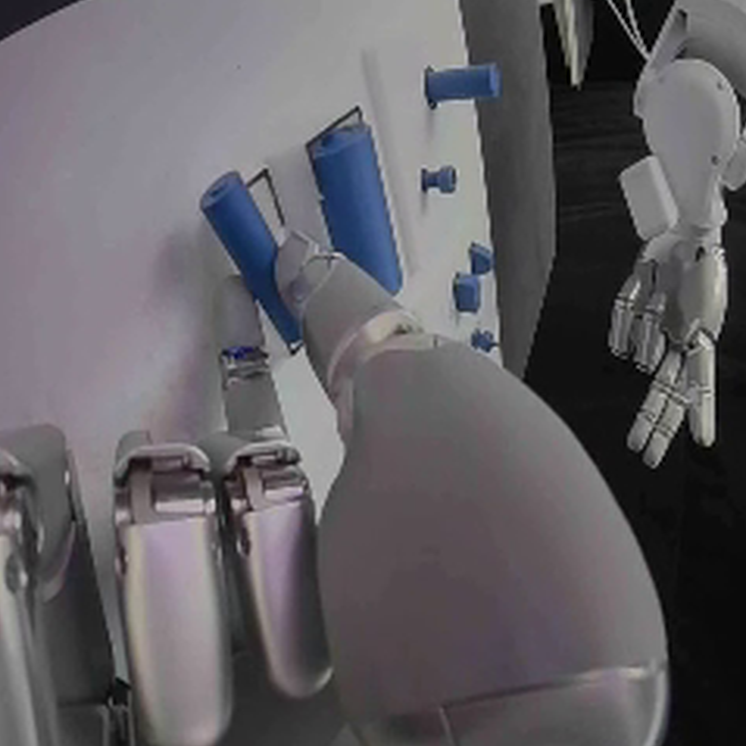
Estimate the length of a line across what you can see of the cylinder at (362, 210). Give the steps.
Actual size ≈ 2.4 cm
Endpoints: (327, 219), (385, 206)
Apparent size = √((385 − 327)² + (219 − 206)²) = 59 px
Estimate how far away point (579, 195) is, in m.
1.345
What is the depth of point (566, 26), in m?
1.184
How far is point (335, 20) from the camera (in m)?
0.170
